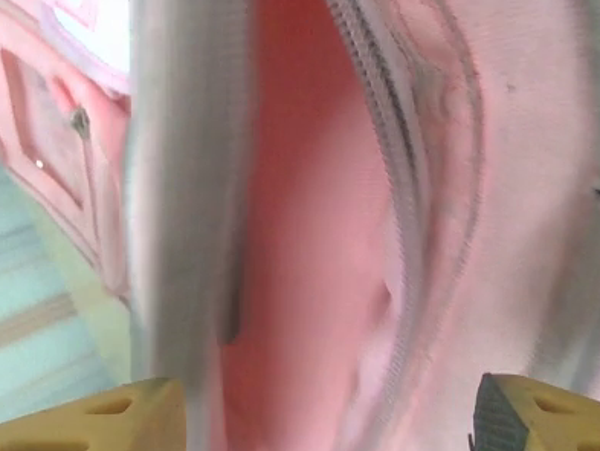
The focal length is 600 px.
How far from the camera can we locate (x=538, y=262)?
124mm

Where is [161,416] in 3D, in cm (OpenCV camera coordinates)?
(-1.9, 2.6, 8.4)

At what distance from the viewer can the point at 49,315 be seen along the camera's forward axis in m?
0.79

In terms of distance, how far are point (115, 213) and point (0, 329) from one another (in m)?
0.57

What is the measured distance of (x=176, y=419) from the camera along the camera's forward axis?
9.2 cm

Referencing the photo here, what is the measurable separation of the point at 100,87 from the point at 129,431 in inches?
7.81

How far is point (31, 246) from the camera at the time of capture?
0.81 m

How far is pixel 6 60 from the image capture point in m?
0.32

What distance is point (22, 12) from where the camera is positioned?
272 millimetres

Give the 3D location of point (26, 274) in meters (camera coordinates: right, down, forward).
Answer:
(-0.353, 0.062, 0.799)

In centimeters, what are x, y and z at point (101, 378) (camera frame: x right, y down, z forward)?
(-25.2, 19.3, 79.1)

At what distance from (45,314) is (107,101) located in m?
0.62

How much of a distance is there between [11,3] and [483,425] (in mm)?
279

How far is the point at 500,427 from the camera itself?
0.08 meters

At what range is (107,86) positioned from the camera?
0.787 feet

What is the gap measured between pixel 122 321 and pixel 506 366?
0.54m

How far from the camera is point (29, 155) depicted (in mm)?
351
